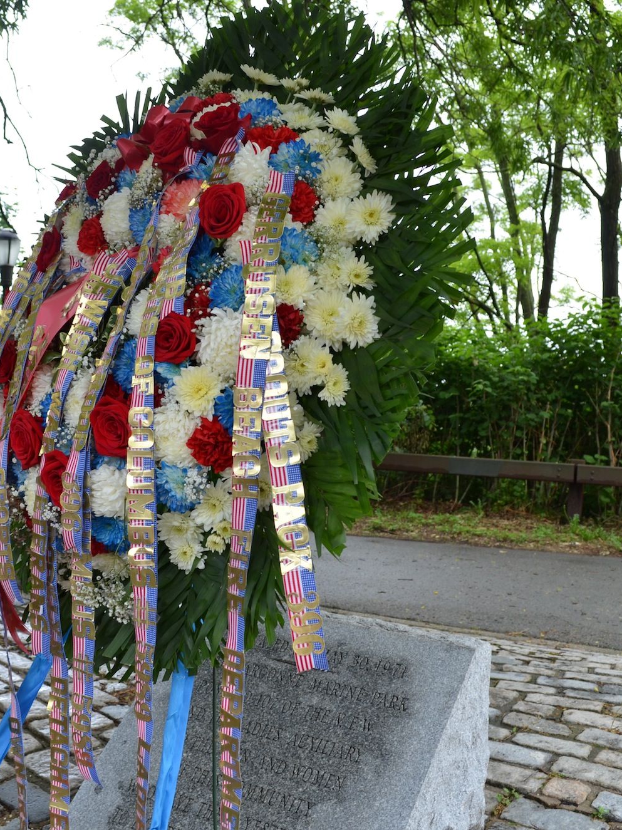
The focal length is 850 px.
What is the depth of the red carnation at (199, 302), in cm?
202.3
